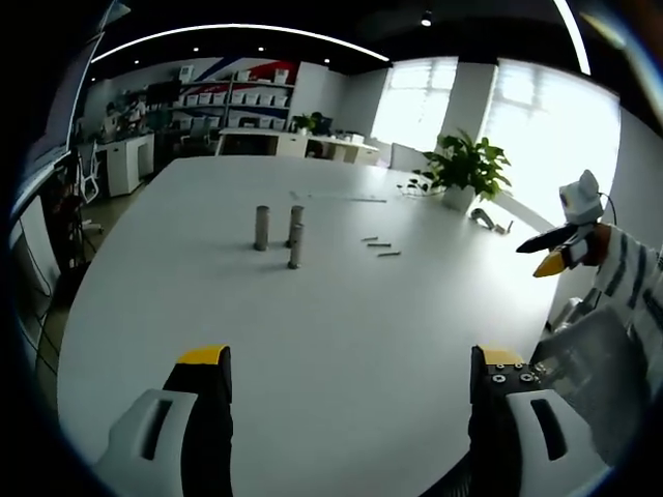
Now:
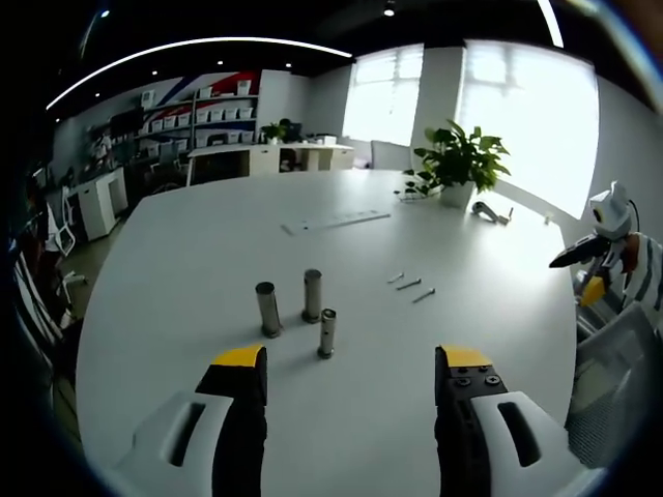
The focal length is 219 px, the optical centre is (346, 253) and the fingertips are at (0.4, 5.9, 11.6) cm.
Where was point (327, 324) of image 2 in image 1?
[297, 233]
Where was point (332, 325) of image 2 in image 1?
[299, 236]
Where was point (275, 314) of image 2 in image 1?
[265, 231]
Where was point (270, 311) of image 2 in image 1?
[262, 227]
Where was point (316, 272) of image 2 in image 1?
[300, 207]
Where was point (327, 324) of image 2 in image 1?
[296, 233]
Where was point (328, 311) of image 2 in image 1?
[300, 226]
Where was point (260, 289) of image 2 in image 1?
[260, 209]
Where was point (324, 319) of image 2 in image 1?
[295, 228]
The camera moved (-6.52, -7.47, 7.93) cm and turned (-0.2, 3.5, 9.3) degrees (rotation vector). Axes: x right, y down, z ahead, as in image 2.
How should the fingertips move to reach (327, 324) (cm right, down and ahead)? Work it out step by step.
Same point in image 1: (297, 233)
Lens distortion: small
With the camera's turn undone = (297, 233) rotated by (0.2, -3.5, -9.3) degrees = (280, 241)
Shift in y = 241 - 324 = -83 px
Pixels from centre = 241 - 253 = -12 px
Depth = (focal length * move down - pixels from centre * move ahead) / shift = (219 * (-7.47) - (-12) * 7.93) / (-83) = (-1635.93 - (-95.16)) / (-83) = -1540.77 / (-83) = 18.6 cm
Right of the camera: about -1.7 cm
Down from the camera: about 6.3 cm
From the fingertips = (right, down, depth) - fingertips = (-1.7, 6.3, 18.6) - (0.4, 5.9, 11.6) = (-2.1, 0.4, 7.0) cm
Between the fingers? no
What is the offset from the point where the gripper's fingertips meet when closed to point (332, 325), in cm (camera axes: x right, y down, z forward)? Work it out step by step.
Same point in image 1: (299, 236)
Lens distortion: small
With the camera's turn undone = (299, 236) rotated by (0.2, -3.5, -9.3) degrees = (283, 244)
Shift in y = 244 - 325 = -81 px
Pixels from centre = 244 - 253 = -9 px
Depth = (focal length * move down - pixels from centre * move ahead) / shift = (219 * (-7.47) - (-9) * 7.93) / (-81) = (-1635.93 - (-71.37)) / (-81) = -1564.56 / (-81) = 19.3 cm
Right of the camera: about -1.4 cm
Down from the camera: about 6.6 cm
From the fingertips = (right, down, depth) - fingertips = (-1.4, 6.6, 19.3) - (0.4, 5.9, 11.6) = (-1.8, 0.7, 7.7) cm
Between the fingers? no
